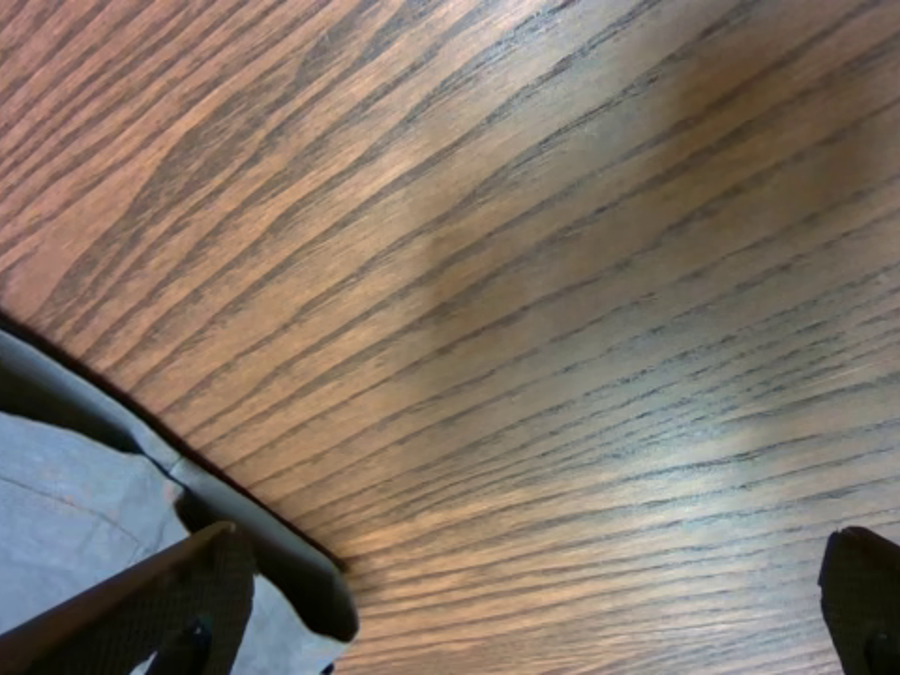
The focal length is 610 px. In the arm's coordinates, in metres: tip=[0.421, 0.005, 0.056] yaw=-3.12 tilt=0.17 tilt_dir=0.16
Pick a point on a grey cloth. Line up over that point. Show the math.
Grey cloth: pixel (64, 479)
Spot straight below the gripper: (580, 366)
Error right in the picture ≈ -0.171 m
Error up in the picture ≈ -0.060 m
Picture right, in the arm's axes = (cos(yaw), sin(yaw)) = (cos(-3.12), sin(-3.12)) = (-1.000, -0.022)
Picture up, in the arm's axes = (-sin(yaw), cos(yaw)) = (0.022, -1.000)
Move = error right · picture right + error up · picture up = -0.171 · (-1.000, -0.022) + (-0.060) · (0.022, -1.000) = (0.170, 0.064) m
Target = tip + move = (0.421, 0.005) + (0.170, 0.064) = (0.591, 0.069) m
Distance to move = √(0.170² + 0.064²) = 0.182 m
Lined up before moving (within 0.02 m)? 0.182 ≥ 0.02, so no
